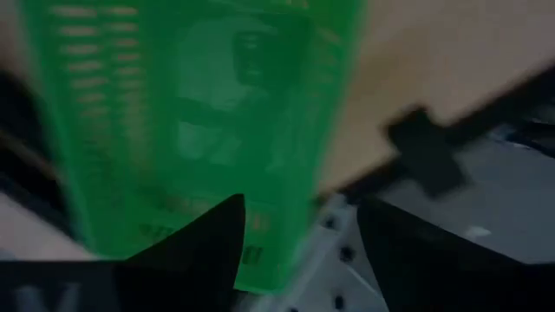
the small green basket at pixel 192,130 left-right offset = Left 6.7 cm
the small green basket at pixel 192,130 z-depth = 18.1 cm
